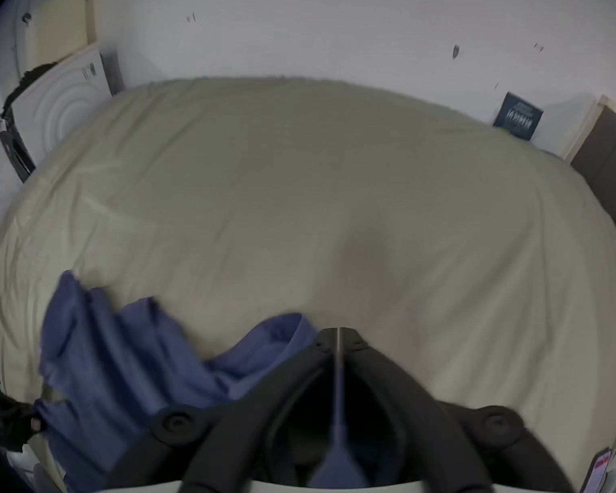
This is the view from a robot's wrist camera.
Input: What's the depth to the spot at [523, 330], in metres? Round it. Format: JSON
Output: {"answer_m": 0.17}
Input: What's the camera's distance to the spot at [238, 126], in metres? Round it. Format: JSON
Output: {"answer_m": 0.39}
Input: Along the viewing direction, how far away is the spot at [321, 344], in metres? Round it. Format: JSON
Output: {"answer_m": 0.10}
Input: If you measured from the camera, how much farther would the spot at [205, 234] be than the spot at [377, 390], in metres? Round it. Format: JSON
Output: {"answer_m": 0.18}
